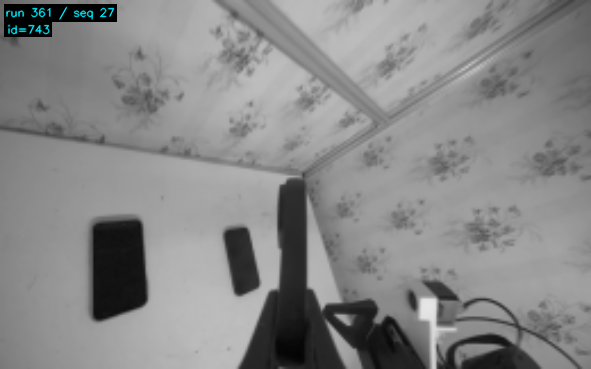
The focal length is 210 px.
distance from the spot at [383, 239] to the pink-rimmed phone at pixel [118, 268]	77 cm
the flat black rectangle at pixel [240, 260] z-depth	53 cm
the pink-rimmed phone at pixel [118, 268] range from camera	35 cm
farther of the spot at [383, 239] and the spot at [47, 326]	The spot at [383, 239]
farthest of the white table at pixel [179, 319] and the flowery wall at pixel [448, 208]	The flowery wall
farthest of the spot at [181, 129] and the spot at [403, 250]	The spot at [403, 250]
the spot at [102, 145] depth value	42 cm
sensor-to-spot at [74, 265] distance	33 cm
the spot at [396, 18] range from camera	44 cm
